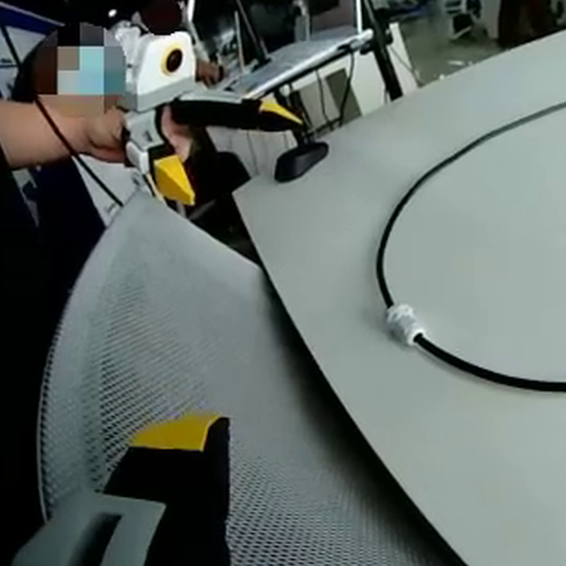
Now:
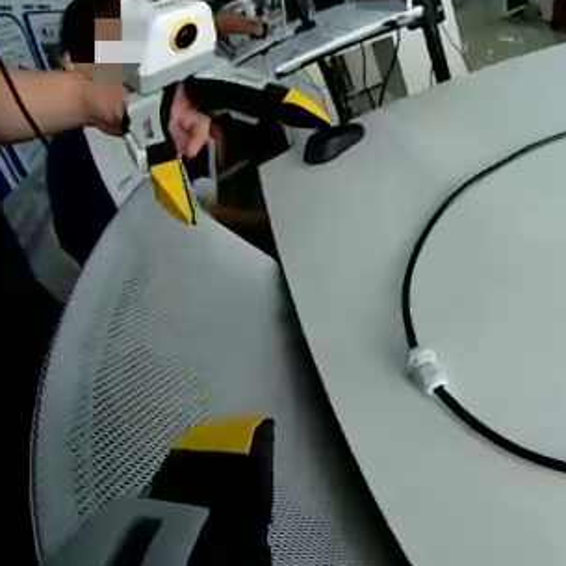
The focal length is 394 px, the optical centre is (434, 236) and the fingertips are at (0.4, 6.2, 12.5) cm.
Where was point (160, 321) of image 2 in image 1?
[158, 313]
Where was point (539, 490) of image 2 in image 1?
[517, 411]
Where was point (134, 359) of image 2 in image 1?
[135, 353]
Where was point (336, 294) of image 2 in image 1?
[317, 279]
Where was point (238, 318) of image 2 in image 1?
[229, 311]
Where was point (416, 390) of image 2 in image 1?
[398, 343]
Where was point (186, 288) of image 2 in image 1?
[179, 290]
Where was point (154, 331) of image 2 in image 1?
[152, 328]
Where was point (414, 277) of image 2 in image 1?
[387, 249]
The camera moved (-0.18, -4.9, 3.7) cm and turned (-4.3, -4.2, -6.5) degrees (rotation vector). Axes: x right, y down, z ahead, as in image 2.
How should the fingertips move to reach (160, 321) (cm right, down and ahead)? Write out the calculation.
In image 1: (158, 313)
Lens distortion: too large to triangulate
Depth by eye ≈ 22.8 cm
Right of the camera ≈ -19.6 cm
Down from the camera ≈ 6.1 cm
Offset = (right, down, depth) - fingertips = (-19.6, 6.1, 22.8) - (0.4, 6.2, 12.5) = (-20.0, -0.1, 10.3) cm
If I closed now, would that point be between the fingertips? no
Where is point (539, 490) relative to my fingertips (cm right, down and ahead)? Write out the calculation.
In image 1: (517, 411)
Lens distortion: too large to triangulate
Depth by eye ≈ 18.5 cm
Right of the camera ≈ 6.0 cm
Down from the camera ≈ 14.5 cm
Offset = (right, down, depth) - fingertips = (6.0, 14.5, 18.5) - (0.4, 6.2, 12.5) = (5.6, 8.3, 6.0) cm
If I closed now, would that point be between the fingertips? no
